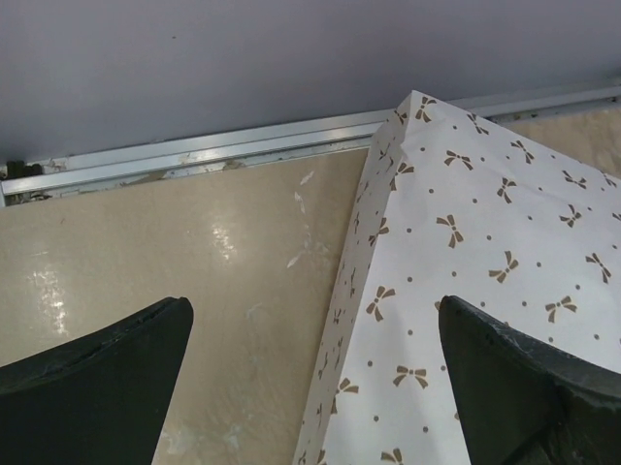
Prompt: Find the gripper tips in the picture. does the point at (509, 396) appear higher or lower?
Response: lower

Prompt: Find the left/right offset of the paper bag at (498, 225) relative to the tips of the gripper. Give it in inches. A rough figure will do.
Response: right: 4 inches

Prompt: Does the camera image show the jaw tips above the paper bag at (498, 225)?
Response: no

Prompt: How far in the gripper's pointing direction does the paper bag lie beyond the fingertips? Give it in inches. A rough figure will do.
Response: ~3 inches

